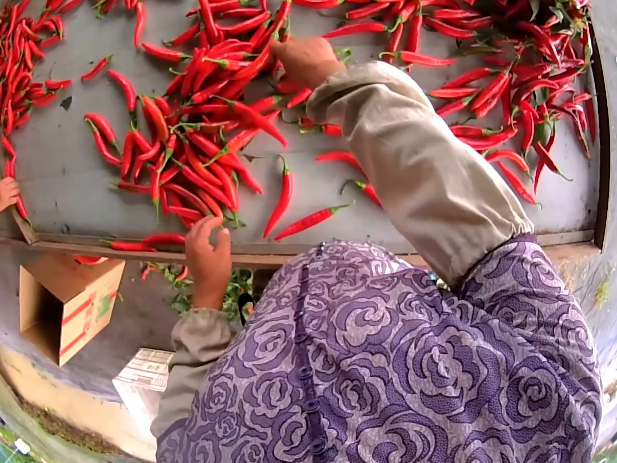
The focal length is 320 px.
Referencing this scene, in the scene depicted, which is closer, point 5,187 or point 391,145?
point 391,145

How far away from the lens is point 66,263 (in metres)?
1.188

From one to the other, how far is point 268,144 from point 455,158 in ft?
1.254

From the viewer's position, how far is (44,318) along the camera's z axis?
3.786 feet

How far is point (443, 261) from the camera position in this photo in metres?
0.258

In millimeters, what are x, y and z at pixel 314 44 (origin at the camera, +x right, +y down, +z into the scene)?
(17, -275, 407)

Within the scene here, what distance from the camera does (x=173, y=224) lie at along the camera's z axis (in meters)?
0.620

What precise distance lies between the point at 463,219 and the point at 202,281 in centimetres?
38.4

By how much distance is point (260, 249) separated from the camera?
61.6 centimetres

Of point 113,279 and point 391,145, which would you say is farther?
point 113,279

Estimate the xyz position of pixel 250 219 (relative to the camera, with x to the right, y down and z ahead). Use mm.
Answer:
(-111, -24, 599)

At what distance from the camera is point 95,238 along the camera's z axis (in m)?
0.658

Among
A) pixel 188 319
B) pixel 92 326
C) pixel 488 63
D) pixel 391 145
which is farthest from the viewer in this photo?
pixel 92 326

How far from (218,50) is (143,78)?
0.194m

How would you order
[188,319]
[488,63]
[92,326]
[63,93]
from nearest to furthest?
[188,319] < [488,63] < [63,93] < [92,326]

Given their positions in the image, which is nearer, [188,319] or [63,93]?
[188,319]

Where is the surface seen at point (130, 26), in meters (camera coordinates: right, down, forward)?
(-0.390, -0.468, 0.518)

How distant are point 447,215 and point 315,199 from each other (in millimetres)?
351

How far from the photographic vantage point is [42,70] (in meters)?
0.562

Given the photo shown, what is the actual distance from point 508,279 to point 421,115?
0.644 ft

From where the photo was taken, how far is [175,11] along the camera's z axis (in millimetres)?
500

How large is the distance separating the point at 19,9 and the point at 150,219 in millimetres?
929

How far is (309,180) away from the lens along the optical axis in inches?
22.58
